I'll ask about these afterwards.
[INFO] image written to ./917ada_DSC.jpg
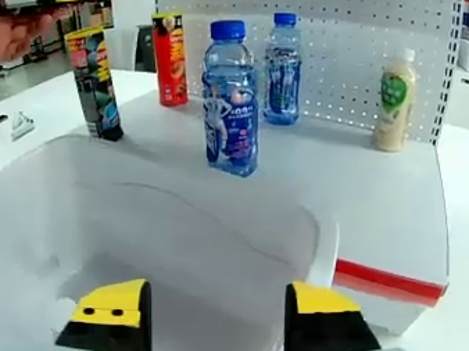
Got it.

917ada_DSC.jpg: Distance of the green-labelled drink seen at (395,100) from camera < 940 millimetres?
yes
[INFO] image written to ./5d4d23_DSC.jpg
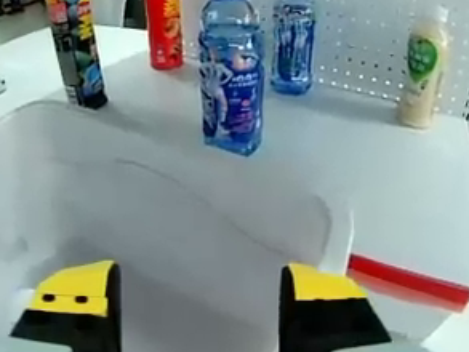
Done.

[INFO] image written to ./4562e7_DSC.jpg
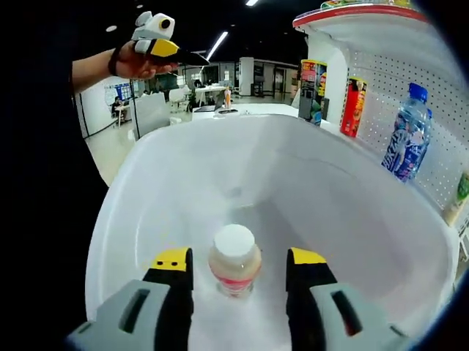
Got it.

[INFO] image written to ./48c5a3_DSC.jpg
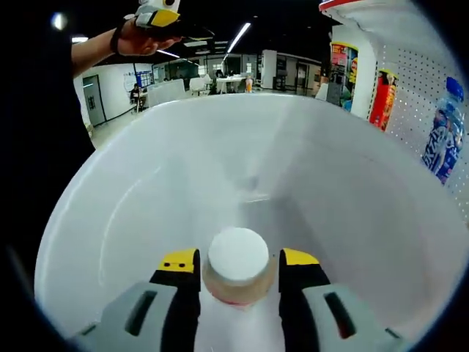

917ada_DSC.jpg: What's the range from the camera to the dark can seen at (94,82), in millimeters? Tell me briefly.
Its depth is about 427 millimetres.
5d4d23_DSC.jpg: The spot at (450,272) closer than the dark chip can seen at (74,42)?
yes
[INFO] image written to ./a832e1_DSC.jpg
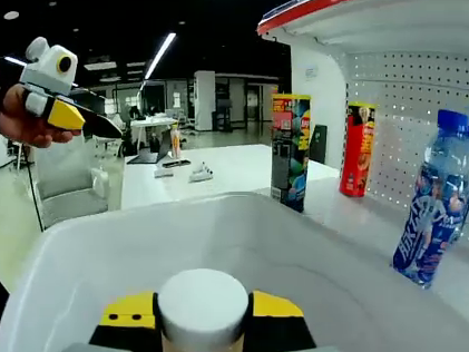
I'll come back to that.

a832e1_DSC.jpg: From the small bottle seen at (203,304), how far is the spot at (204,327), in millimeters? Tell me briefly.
11 millimetres
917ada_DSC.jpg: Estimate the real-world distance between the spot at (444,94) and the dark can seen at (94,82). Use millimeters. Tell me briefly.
Close to 630 millimetres.
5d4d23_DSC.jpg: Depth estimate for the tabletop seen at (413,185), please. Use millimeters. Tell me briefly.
356 millimetres.
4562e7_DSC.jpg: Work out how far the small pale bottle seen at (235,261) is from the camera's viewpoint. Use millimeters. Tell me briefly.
Depth: 125 millimetres.
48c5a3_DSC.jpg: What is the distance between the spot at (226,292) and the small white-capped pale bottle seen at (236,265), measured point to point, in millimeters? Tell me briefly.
About 24 millimetres apart.
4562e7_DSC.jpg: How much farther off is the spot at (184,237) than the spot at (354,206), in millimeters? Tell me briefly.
About 123 millimetres.
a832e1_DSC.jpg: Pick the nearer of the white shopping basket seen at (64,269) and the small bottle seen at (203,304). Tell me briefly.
The small bottle, I think.
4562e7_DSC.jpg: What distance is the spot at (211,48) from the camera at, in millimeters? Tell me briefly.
About 4303 millimetres.
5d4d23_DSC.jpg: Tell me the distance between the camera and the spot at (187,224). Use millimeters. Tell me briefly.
344 millimetres from the camera.
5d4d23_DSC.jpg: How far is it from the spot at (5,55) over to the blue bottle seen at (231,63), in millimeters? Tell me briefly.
Around 1547 millimetres, point to point.
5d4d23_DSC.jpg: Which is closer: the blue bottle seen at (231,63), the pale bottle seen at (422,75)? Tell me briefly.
the blue bottle
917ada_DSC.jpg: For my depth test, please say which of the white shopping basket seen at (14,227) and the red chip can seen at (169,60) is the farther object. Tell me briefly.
That's the red chip can.
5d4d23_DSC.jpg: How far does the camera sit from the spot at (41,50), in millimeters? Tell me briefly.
Approximately 1299 millimetres.
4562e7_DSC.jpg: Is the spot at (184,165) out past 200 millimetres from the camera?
yes
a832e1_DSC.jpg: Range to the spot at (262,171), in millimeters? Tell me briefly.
Around 1276 millimetres.
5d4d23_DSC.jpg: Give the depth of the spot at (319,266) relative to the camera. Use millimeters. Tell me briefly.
Maybe 208 millimetres.
